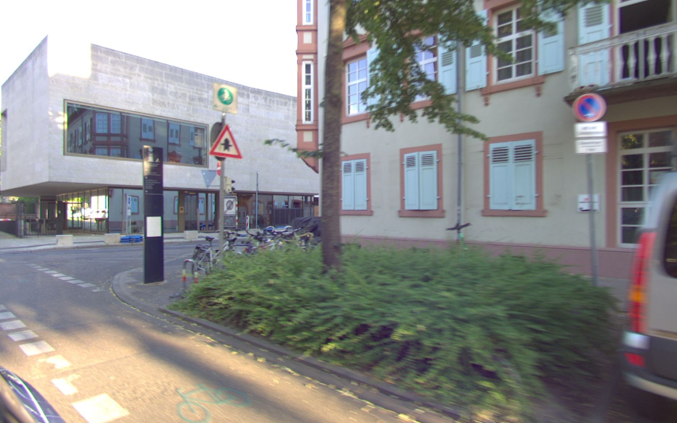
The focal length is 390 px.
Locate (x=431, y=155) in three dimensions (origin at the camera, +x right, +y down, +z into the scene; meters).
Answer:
(2.61, -1.52, 10.71)

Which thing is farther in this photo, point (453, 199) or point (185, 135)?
point (185, 135)

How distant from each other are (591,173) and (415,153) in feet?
14.2

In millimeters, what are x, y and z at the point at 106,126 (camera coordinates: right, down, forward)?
(-19850, -7148, 33198)

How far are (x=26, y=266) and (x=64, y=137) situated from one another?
1162cm

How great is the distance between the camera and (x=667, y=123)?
744cm

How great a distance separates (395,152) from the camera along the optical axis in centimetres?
1153

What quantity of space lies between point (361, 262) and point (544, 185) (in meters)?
5.24

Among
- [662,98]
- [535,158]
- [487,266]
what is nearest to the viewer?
[487,266]

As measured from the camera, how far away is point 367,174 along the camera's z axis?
12292 mm

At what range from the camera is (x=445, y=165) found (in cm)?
1049

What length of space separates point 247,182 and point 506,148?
21.7m

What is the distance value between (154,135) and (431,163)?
32305 mm

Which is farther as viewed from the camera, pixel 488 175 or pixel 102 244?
pixel 102 244

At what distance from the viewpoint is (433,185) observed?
420 inches

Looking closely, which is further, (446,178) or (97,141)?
(97,141)

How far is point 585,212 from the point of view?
8335 millimetres

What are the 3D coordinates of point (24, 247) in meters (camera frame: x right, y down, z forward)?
(-15.35, 1.71, 18.97)

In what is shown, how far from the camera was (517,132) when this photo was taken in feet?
30.3

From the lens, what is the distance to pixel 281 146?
5144 mm

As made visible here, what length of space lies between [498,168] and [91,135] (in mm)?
37626

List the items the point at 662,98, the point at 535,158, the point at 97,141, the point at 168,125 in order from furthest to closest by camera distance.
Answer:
the point at 168,125 > the point at 97,141 > the point at 535,158 > the point at 662,98

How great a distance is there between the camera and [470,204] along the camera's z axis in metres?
10.0
